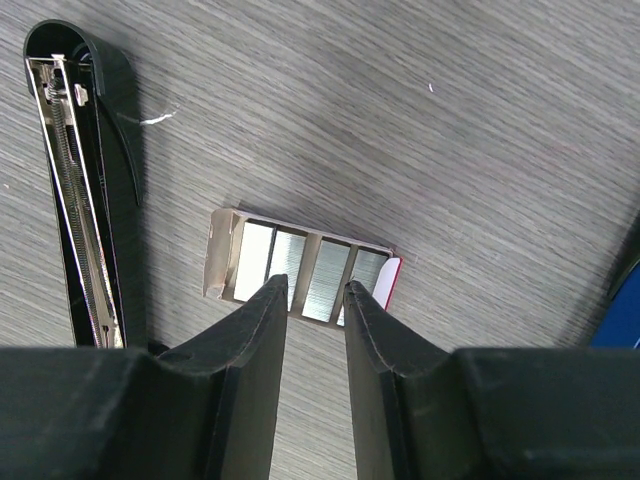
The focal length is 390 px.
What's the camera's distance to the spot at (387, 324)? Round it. 0.10 m
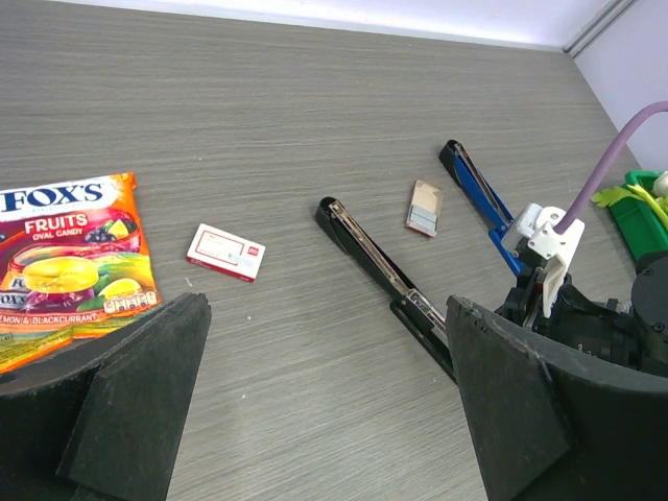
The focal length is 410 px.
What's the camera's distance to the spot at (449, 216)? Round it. 0.55 m
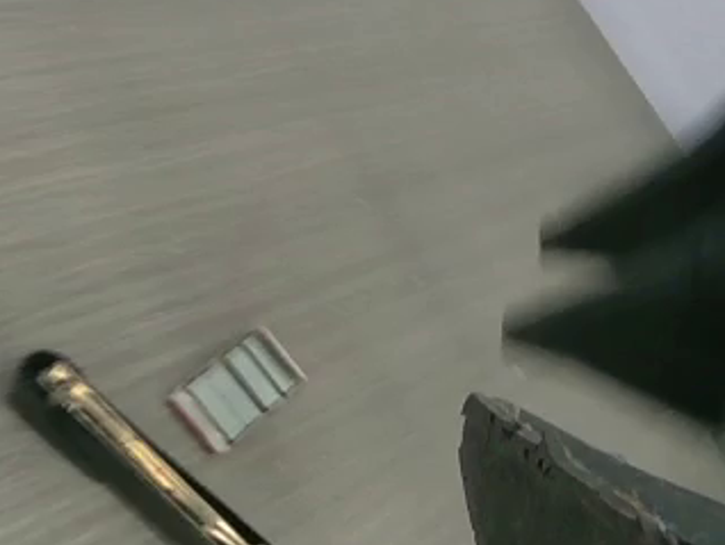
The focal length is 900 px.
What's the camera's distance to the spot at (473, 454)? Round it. 0.15 m
